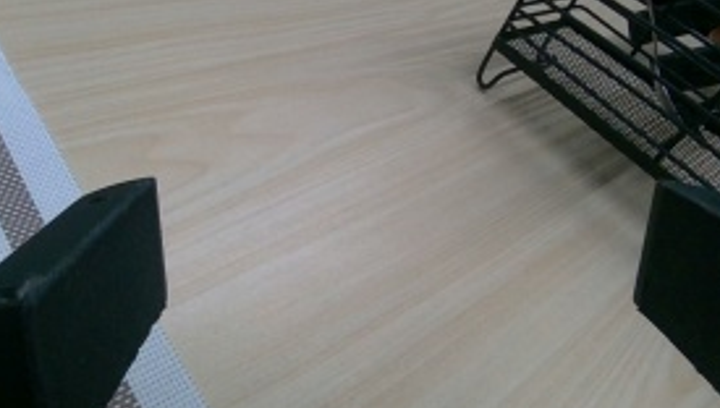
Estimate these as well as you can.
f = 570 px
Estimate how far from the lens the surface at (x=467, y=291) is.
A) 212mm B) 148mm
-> A
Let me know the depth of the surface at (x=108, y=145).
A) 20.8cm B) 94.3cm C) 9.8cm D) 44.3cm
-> A
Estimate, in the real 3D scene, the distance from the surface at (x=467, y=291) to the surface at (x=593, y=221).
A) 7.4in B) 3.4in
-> B
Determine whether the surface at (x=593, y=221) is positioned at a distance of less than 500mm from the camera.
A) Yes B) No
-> A
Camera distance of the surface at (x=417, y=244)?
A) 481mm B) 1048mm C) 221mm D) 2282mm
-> C
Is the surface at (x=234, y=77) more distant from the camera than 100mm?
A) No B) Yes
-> B
